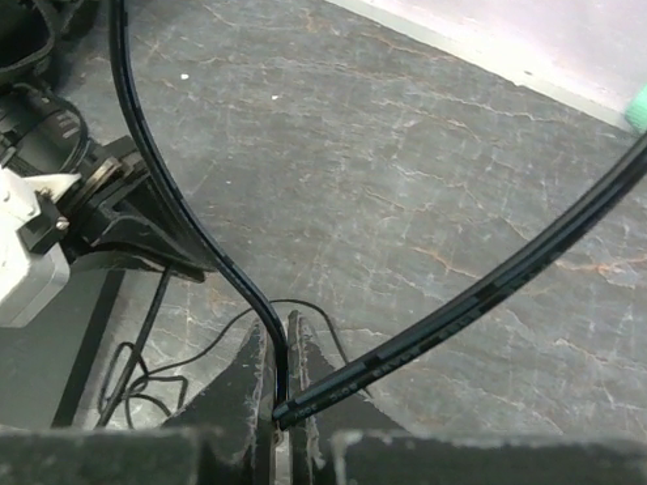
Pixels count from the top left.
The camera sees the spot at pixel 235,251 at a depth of 46.4 cm.
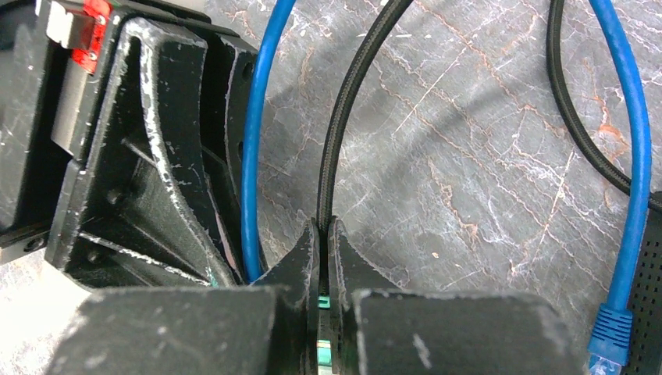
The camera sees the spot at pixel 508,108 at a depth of 17.6 cm.
